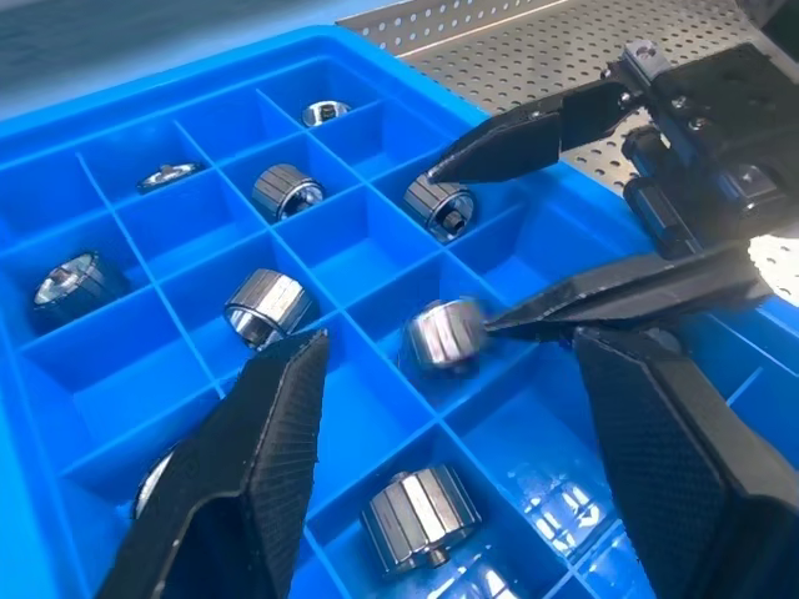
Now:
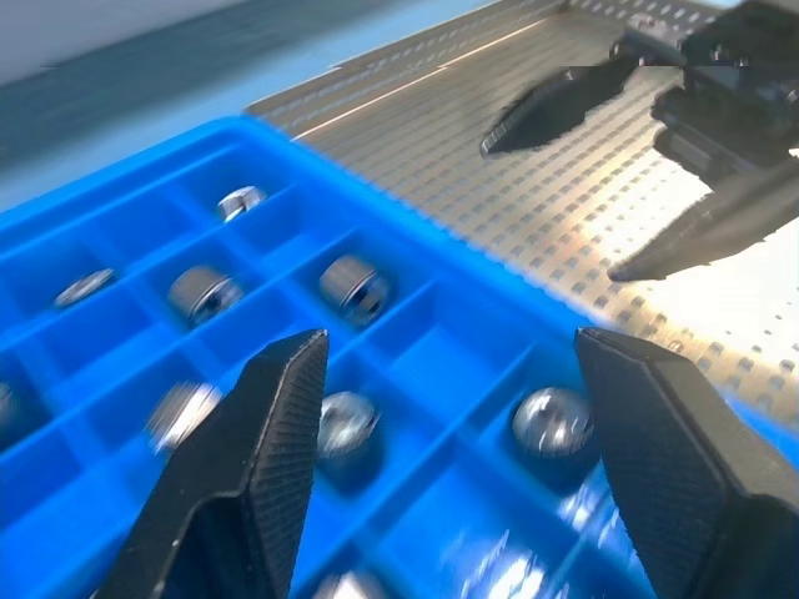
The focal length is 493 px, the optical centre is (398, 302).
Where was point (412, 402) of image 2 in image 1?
hidden
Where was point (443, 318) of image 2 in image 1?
[526, 247]
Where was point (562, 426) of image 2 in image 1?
hidden
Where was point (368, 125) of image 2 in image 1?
[452, 59]
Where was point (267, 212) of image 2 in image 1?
[353, 123]
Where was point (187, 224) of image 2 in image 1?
[271, 127]
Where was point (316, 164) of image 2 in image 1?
[410, 77]
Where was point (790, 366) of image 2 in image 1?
out of view
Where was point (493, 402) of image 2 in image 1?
hidden
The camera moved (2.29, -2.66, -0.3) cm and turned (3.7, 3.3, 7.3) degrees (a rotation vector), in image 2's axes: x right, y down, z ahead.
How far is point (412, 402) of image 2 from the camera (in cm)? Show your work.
Match in image 1: hidden, so can't triangulate
Depth by eye ≈ 20.8 cm
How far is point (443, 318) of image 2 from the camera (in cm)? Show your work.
Match in image 1: (526, 247)
Lens distortion: small
With the camera's turn undone = (526, 247) rotated by (-3.7, -3.3, -7.3) degrees = (490, 266)
Disparity in y = 266 - 318 = -52 px
Pixels from centre = 266 - 302 = -36 px
Depth = (focal length · move down - pixels from centre · move ahead) / disparity = (493 · (-2.66) - (-36) · (-0.3)) / (-52) = (-1311.38 - 10.8) / (-52) = -1322.18 / (-52) = 25.4 cm
